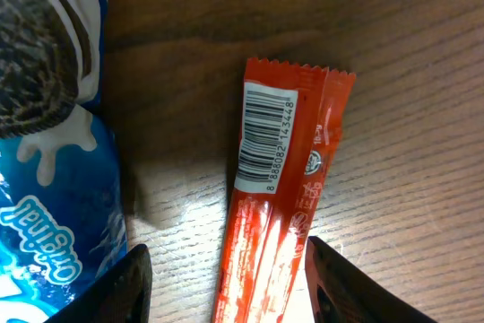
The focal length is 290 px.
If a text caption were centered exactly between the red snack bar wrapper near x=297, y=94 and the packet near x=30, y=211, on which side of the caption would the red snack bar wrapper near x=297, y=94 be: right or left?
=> right
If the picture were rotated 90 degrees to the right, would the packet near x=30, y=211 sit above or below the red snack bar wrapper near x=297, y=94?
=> above
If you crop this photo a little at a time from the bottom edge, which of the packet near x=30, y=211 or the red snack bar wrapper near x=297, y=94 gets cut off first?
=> the packet
